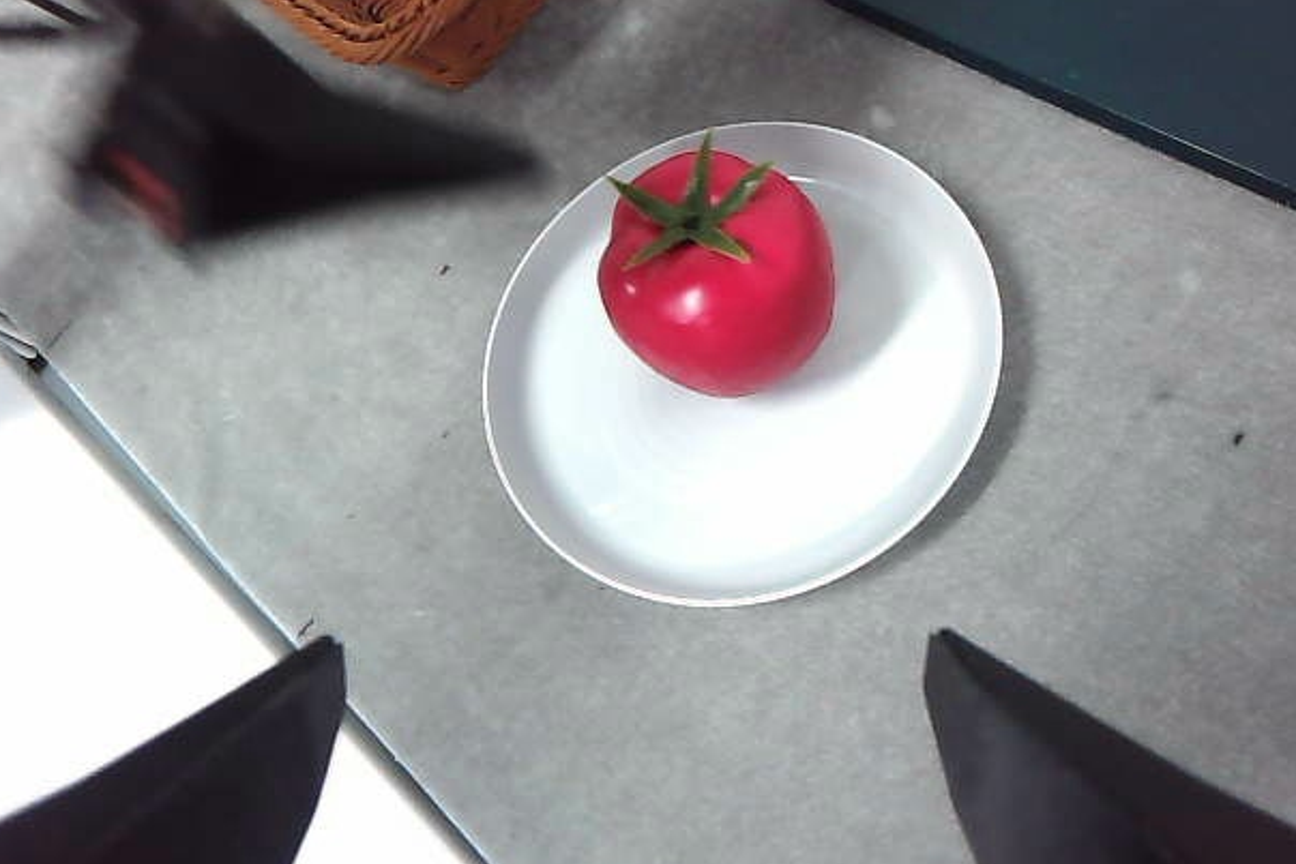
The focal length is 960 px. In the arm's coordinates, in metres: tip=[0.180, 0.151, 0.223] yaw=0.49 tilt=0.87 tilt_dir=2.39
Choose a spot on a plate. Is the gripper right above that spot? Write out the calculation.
Plate: pixel (790, 500)
Spot straight below the gripper: (864, 794)
Error right in the image ≈ -0.015 m
Error up in the image ≈ 0.094 m
Image right, in the arm's axes = (cos(yaw), sin(yaw)) = (cos(0.49), sin(0.49)) = (0.882, 0.471)
Image up, in the arm's axes = (-sin(yaw), cos(yaw)) = (-0.471, 0.882)
Move = error right * image right + error up * image up = -0.015 * (0.882, 0.471) + 0.094 * (-0.471, 0.882) = (-0.058, 0.076) m
Goal = tip + move = (0.180, 0.151) + (-0.058, 0.076) = (0.122, 0.227) m
Distance to move = sqrt((-0.058)^2 + 0.076^2) = 0.096 m
Lined up (within 0.02 m)? 0.096 >= 0.02, so no
